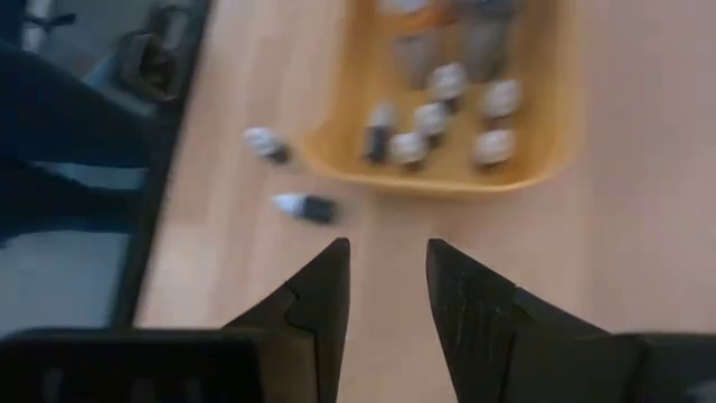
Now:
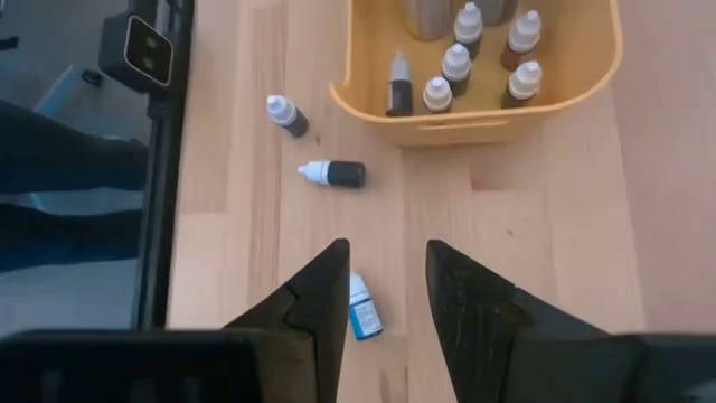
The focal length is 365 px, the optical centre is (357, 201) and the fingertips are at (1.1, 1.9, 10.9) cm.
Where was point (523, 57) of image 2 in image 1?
[500, 120]
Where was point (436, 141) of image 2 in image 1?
[407, 193]
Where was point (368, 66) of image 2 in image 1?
[349, 112]
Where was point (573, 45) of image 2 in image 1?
[539, 122]
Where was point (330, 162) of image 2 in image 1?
[306, 196]
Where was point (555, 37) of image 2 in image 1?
[532, 107]
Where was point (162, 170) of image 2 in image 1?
[156, 177]
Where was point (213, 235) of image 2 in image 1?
[192, 245]
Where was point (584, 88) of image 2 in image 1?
[536, 172]
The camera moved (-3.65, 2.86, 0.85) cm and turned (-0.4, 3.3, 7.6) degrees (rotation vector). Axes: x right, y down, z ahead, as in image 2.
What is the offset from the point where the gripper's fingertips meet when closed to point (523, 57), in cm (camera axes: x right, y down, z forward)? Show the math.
Same point in image 1: (500, 120)
Lens distortion: small
Corrected for the turn = (500, 120) rotated by (0.4, -3.3, -7.6) degrees = (465, 102)
Disparity in x = 465 - 523 = -58 px
Pixels from centre = 465 - 357 = 108 px
Depth = (focal length · move right - pixels from centre · move ahead) / disparity = (365 · (-3.65) - 108 · 0.85) / (-58) = (-1332.25 - 91.8) / (-58) = -1424.05 / (-58) = 24.6 cm
Right of the camera = (x - centre x) · depth / focal length = (523 - 357) · 24.6 / 365 = 11.2 cm
Down from the camera = (y - centre y) · depth / focal length = (57 - 201) · 24.6 / 365 = -9.7 cm
Offset = (right, down, depth) - fingertips = (11.2, -9.7, 24.6) - (1.1, 1.9, 10.9) = (10.1, -11.6, 13.7) cm
Would the fingertips close on that exact spot? no
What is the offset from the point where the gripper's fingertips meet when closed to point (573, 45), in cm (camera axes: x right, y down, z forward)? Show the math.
Same point in image 1: (539, 122)
Lens distortion: small
Corrected for the turn = (539, 122) rotated by (0.4, -3.3, -7.6) degrees = (502, 100)
Disparity in x = 502 - 573 = -71 px
Pixels from centre = 502 - 357 = 145 px
Depth = (focal length · move right - pixels from centre · move ahead) / disparity = (365 · (-3.65) - 145 · 0.85) / (-71) = (-1332.25 - 123.25) / (-71) = -1455.5 / (-71) = 20.5 cm
Right of the camera ≈ 12.3 cm
Down from the camera ≈ -8.8 cm
Offset = (right, down, depth) - fingertips = (12.3, -8.8, 20.5) - (1.1, 1.9, 10.9) = (11.2, -10.7, 9.6) cm
Would the fingertips close on that exact spot? no
